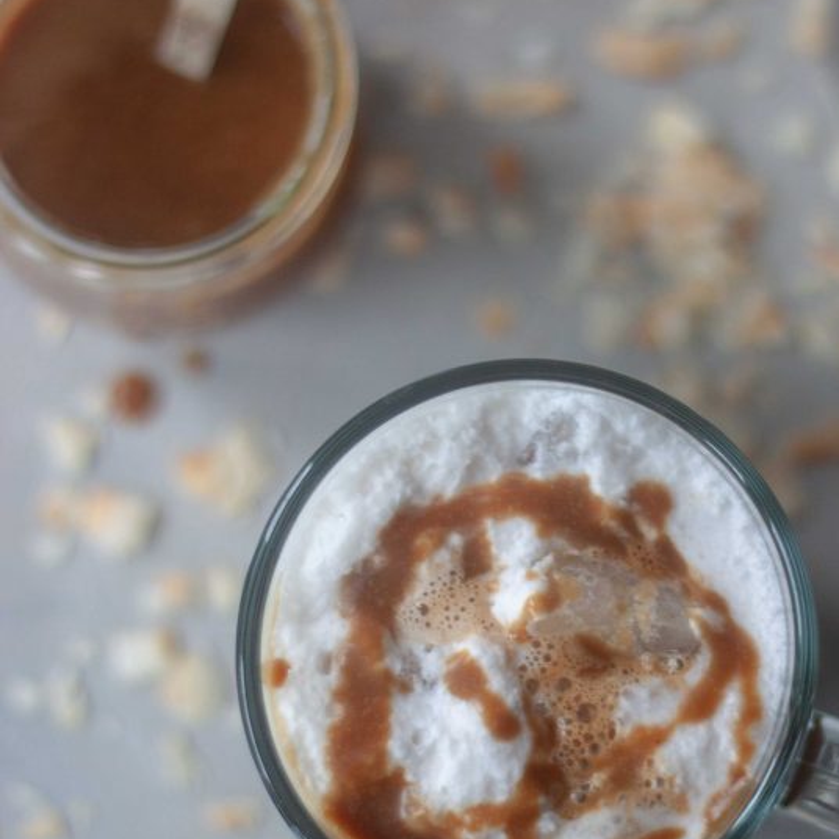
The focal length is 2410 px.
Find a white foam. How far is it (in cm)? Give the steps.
Location: (520, 570)
Endpoints: (323, 482), (764, 756)
Size in pixels = sqrt((764 - 323)^2 + (756 - 482)^2) = 519 px
True size ≈ 7.5 cm
Depth = focal length * true size / size in pixels = 2410 * 7.5 / 519 = 34.8 cm
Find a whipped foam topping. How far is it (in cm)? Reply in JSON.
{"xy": [528, 651], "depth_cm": 33.9}
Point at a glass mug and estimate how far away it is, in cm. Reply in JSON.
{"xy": [783, 770], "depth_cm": 34.1}
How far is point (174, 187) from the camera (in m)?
0.387
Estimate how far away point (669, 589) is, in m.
0.344
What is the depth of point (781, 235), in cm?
40.1
